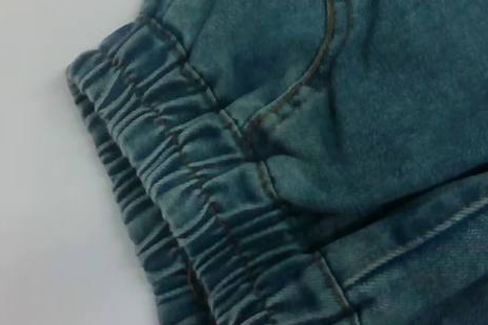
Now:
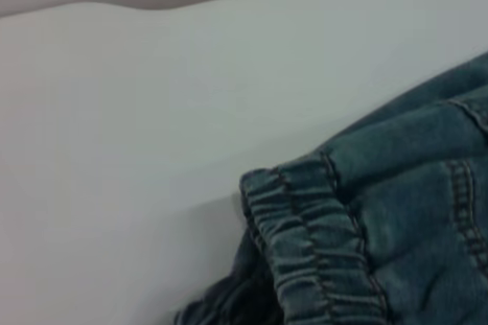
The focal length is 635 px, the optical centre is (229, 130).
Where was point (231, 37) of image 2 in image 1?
out of view
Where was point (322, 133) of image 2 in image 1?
out of view
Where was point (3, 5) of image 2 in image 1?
out of view
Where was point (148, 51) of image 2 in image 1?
out of view
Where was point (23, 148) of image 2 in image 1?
out of view
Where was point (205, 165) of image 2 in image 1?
out of view
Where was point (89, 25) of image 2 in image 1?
out of view
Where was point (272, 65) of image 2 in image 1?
out of view
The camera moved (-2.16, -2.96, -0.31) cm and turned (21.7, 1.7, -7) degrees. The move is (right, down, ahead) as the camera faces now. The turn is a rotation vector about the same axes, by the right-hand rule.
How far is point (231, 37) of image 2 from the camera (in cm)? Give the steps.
In image 1: out of view, so can't triangulate
Depth ≈ 39.5 cm
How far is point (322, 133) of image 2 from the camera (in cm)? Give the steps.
In image 1: out of view, so can't triangulate
Depth ≈ 34.5 cm
